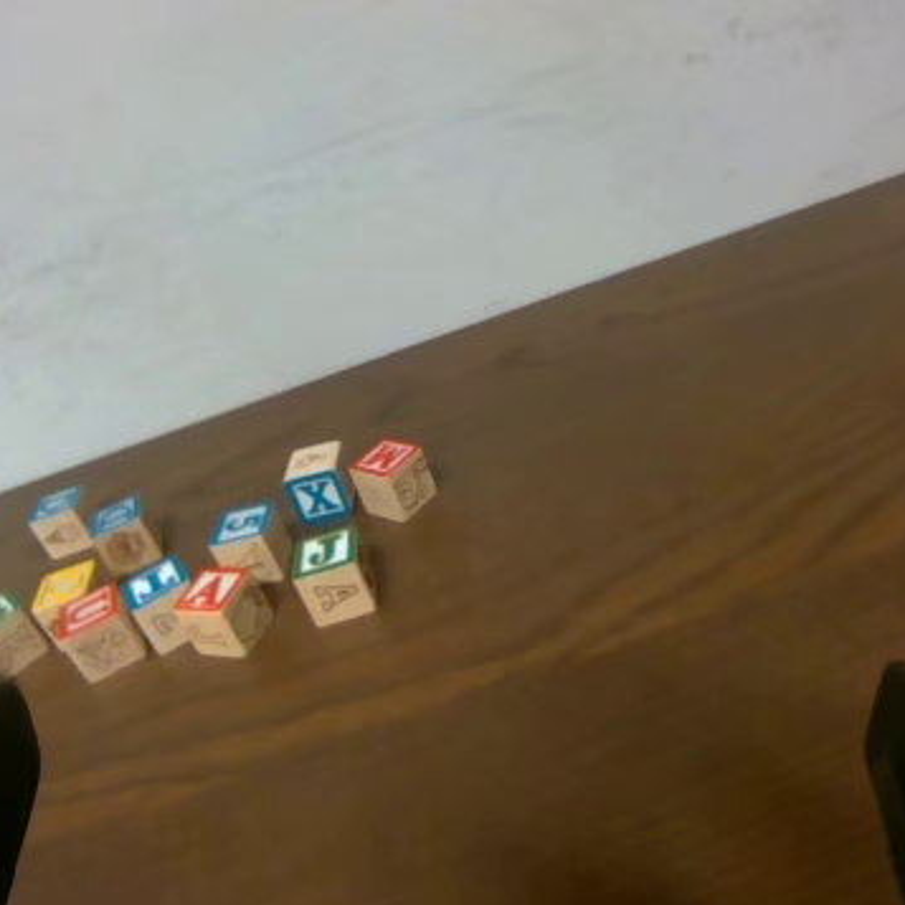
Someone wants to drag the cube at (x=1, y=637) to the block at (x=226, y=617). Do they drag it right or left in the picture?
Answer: right
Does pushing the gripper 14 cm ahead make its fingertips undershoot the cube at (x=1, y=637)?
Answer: yep
